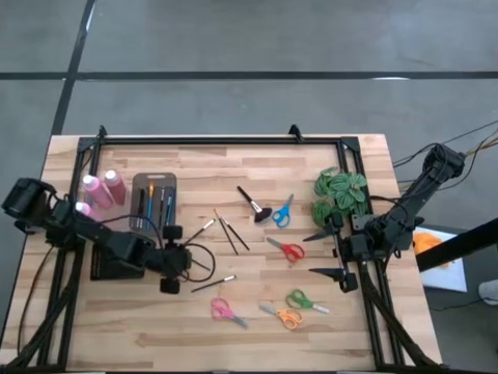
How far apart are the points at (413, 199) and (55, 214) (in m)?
0.827
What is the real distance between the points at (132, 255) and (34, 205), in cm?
24.1
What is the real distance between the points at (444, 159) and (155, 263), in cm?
78.8
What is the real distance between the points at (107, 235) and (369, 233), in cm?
69.2
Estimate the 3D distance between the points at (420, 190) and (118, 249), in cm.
74.5
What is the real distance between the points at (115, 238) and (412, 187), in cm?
78.2
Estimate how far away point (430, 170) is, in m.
0.825
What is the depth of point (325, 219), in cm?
85.2
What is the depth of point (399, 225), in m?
0.725
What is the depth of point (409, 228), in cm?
72.4
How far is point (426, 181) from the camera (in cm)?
81.3
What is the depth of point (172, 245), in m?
0.939
